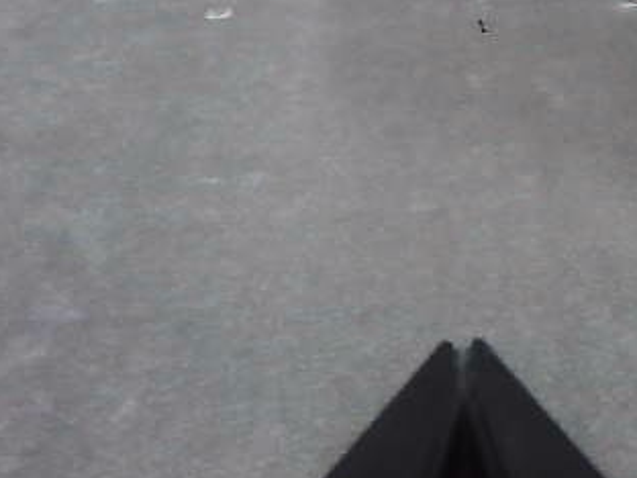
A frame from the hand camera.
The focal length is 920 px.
From the camera, how far is the point at [184, 289] (centimetres)? No need to be exact.
Answer: Maybe 34 cm.
How far is the point at [550, 427] from where the picture was taken (centimetres)? No need to be exact.
Answer: Around 9 cm.
The point at [364, 248] and the point at [605, 438]: which is further from the camera?
Answer: It's the point at [364, 248].
Is the point at [92, 464] nearer than 12 cm to the camera or not?
Answer: nope
Work out how far the point at [184, 289] is from the point at [92, 464]. (in centimetres) No need to be exact.
Answer: About 7 cm.
Looking at this photo, what's the depth of the point at [480, 76] (centimetres)? No need to be exact.
Answer: 42 cm, roughly.
